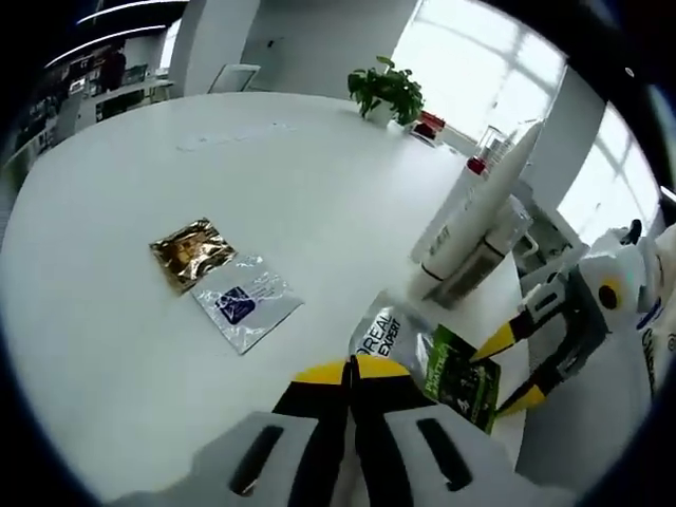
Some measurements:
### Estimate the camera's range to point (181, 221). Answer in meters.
About 0.168 m from the camera.

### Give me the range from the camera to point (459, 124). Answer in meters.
Roughly 1.818 m.

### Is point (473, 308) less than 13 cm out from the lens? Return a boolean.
false

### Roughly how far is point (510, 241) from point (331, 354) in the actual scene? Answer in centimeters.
Estimated: 16.1 cm.

